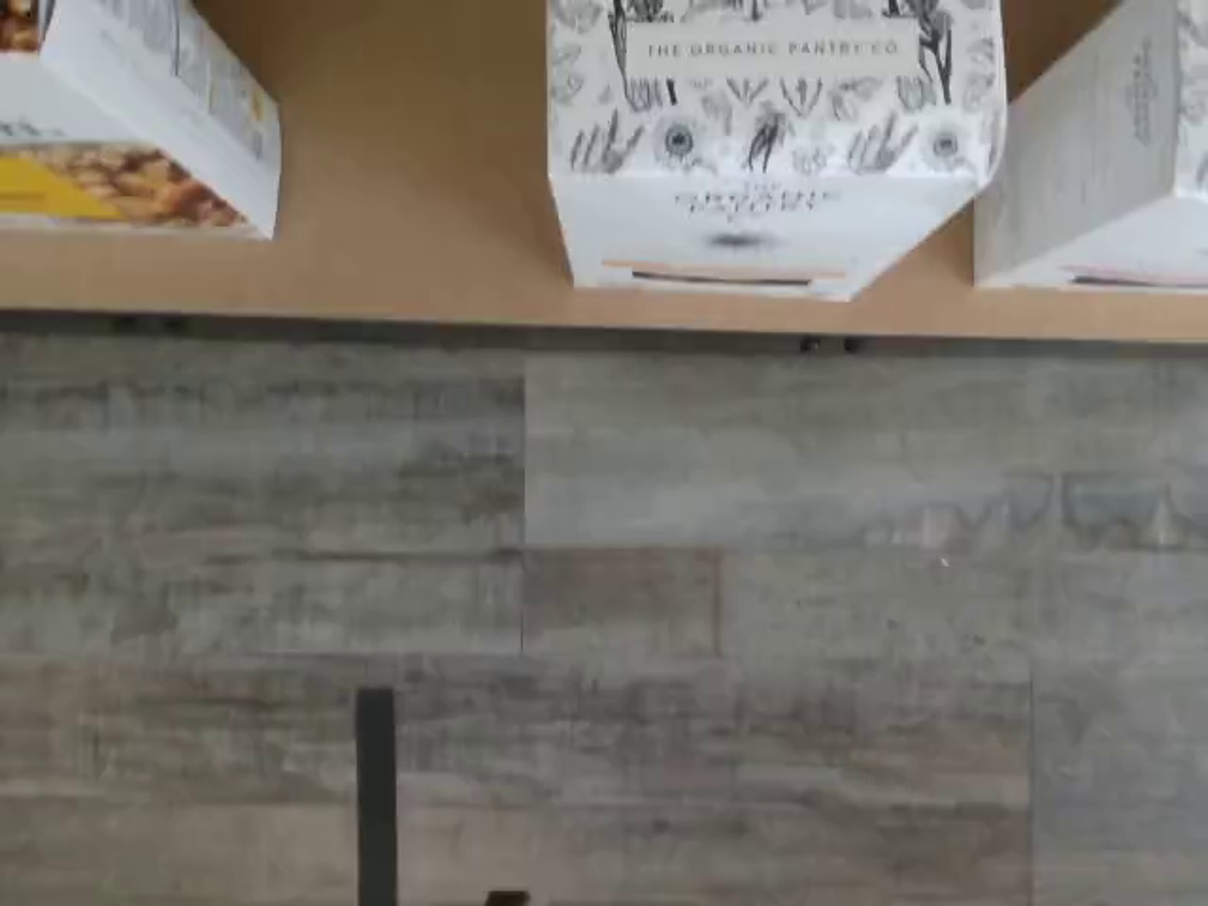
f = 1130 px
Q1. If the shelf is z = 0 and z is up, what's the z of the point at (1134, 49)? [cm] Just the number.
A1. 15.5

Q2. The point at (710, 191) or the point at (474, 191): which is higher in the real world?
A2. point at (710, 191)

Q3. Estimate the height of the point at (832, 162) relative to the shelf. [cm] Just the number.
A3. 18.3

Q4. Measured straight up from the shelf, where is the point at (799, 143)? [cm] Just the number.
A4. 18.4

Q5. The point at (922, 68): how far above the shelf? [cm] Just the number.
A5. 18.8

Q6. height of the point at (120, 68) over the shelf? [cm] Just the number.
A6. 16.0

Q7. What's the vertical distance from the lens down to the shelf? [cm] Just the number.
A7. 49.0

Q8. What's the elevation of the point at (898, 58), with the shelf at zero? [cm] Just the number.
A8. 18.8

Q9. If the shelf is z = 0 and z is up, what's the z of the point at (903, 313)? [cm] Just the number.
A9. 0.0

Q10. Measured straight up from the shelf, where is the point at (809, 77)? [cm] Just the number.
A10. 18.7

